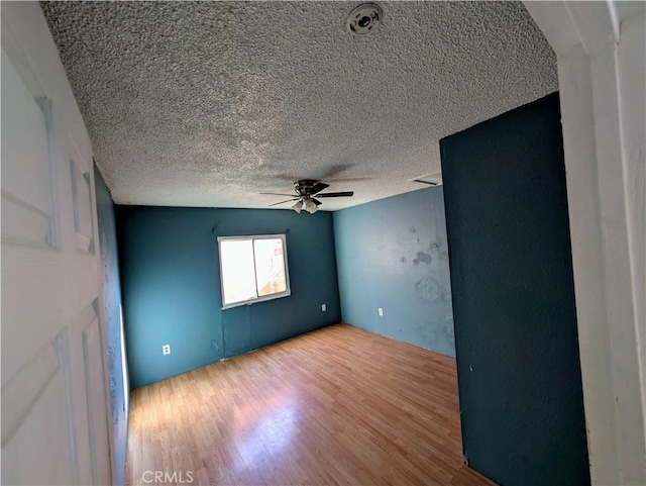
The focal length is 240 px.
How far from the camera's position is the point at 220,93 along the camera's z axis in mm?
1005

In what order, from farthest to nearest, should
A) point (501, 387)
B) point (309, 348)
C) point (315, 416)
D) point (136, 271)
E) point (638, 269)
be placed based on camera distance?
point (309, 348)
point (136, 271)
point (315, 416)
point (501, 387)
point (638, 269)

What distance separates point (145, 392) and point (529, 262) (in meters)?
3.79

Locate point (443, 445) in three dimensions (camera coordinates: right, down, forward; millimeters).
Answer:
(885, 1482, 1791)

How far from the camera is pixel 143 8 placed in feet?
2.11

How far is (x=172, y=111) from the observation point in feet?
3.62

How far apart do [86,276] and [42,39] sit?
526 millimetres

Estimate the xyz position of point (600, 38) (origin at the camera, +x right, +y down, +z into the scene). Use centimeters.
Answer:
(45, -33, 40)

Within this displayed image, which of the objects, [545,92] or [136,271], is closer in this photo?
[545,92]

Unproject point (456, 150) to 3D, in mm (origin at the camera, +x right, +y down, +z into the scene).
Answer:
(875, -607, 1596)

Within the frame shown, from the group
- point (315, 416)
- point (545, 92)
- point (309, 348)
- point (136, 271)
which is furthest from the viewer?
point (309, 348)

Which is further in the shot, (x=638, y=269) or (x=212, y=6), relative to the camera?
(x=212, y=6)

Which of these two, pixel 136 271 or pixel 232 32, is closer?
pixel 232 32

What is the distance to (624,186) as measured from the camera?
39 centimetres

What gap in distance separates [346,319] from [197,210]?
3.16 m

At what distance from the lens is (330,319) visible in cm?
459

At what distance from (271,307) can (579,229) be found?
3.84m

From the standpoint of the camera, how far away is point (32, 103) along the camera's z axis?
1.36 ft

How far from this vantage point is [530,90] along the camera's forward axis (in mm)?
1167

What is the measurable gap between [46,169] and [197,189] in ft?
7.11

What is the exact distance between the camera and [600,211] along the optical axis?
415mm

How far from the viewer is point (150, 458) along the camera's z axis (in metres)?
1.84

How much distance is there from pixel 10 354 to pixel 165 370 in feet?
11.5
